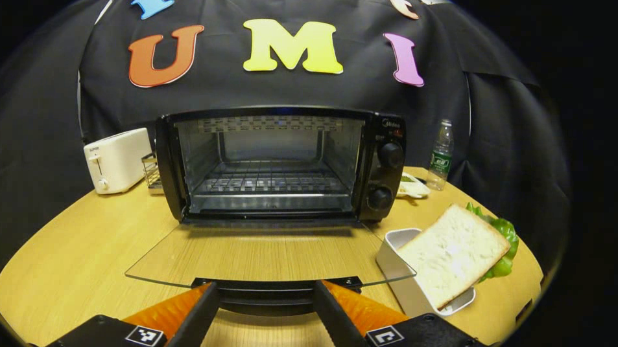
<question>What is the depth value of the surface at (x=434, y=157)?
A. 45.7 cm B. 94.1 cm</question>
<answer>A</answer>
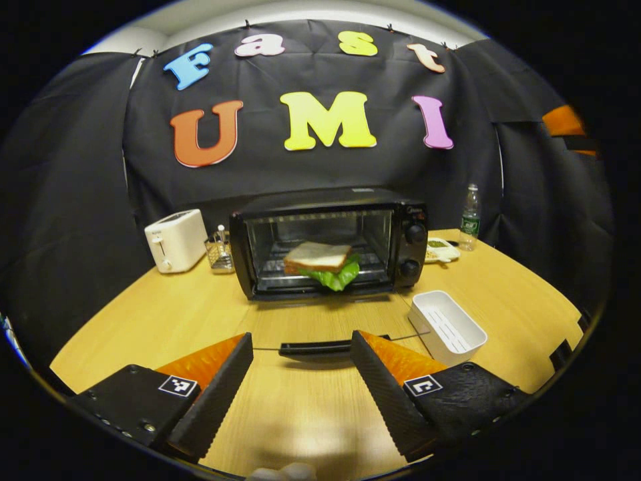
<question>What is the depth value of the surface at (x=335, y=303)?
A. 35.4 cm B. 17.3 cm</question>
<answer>A</answer>
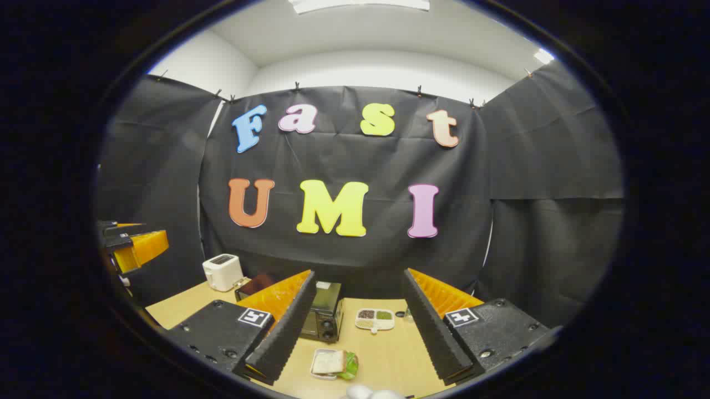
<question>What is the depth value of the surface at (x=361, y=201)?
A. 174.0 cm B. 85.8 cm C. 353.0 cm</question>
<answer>B</answer>
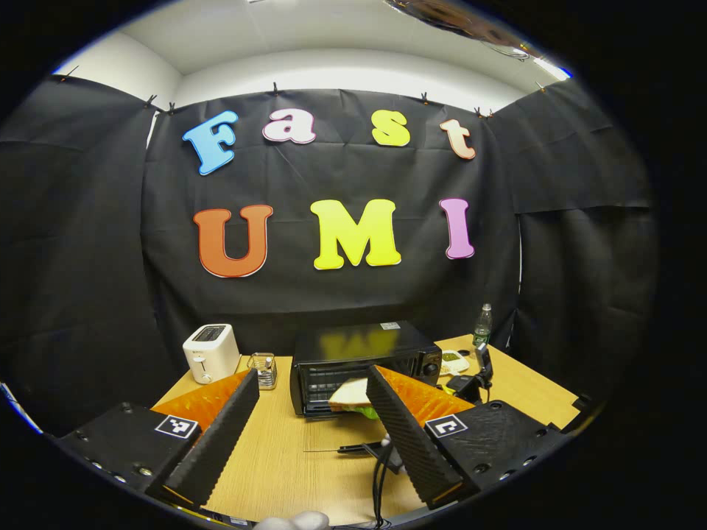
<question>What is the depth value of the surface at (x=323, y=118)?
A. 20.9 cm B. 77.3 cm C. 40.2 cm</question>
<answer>B</answer>
